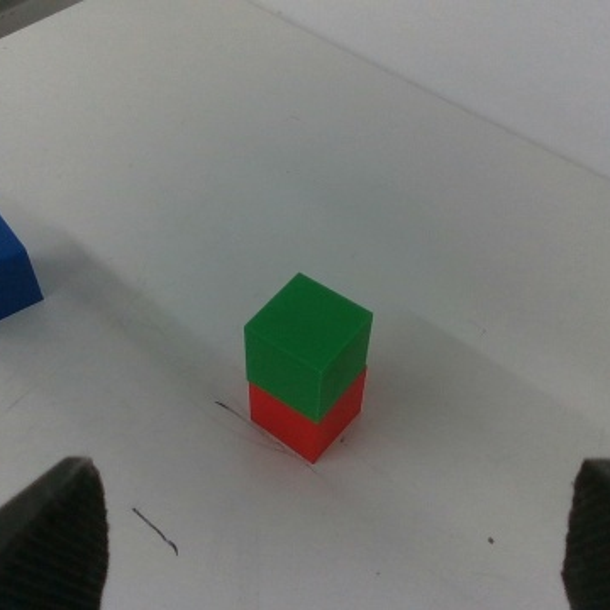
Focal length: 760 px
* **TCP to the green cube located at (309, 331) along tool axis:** 26 cm
